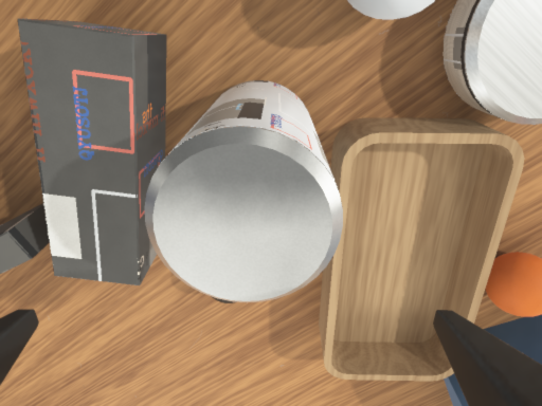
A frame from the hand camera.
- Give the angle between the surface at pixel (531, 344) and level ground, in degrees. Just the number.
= 90
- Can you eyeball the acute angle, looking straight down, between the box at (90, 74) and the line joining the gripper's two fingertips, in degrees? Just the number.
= 82
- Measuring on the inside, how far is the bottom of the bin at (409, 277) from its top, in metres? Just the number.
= 0.031
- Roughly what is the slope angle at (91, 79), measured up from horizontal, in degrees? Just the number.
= 0
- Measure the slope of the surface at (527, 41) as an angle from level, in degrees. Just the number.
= 0
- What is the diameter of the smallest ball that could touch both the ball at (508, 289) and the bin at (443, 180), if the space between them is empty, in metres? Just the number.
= 0.012
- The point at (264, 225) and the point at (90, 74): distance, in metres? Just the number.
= 0.113
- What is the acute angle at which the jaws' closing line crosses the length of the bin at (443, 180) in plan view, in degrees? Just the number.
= 90
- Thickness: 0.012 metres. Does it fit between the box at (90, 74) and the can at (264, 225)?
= Yes.
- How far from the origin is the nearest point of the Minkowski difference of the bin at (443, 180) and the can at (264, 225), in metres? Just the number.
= 0.014
